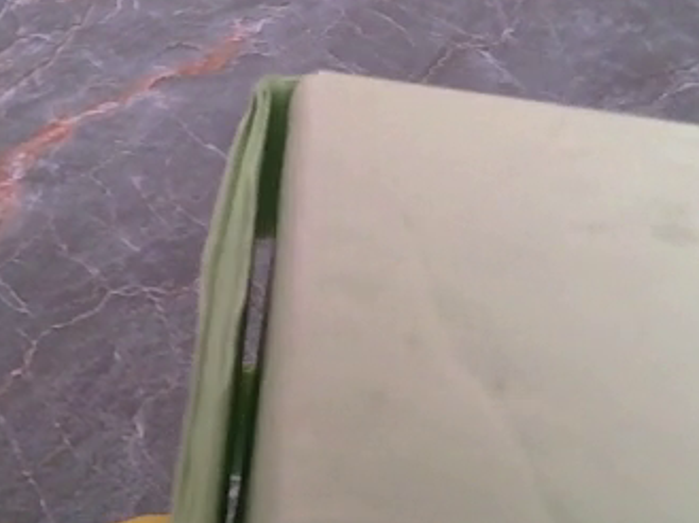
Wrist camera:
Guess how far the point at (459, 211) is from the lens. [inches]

About 3.5 in from the camera.

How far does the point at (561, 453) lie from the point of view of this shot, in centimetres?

7.2 cm from the camera.

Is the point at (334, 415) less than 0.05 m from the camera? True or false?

false

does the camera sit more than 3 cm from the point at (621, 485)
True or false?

true

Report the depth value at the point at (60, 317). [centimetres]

15.6 cm or so.

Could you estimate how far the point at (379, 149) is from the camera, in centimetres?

About 9.2 cm from the camera.

